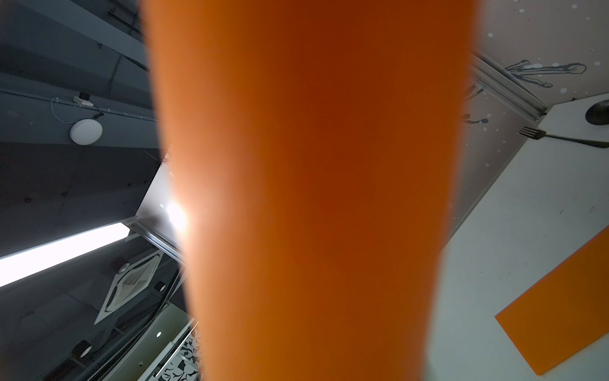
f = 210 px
The spot at pixel column 554, row 170: more than 12 in from the lens or not? (yes/no)
=> yes
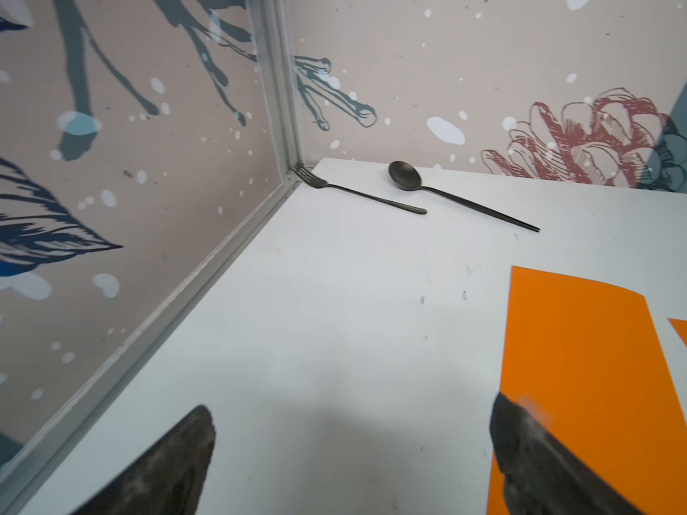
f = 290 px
The spot at pixel column 387, row 466: more than 10 in from the lens or not? (yes/no)
=> no
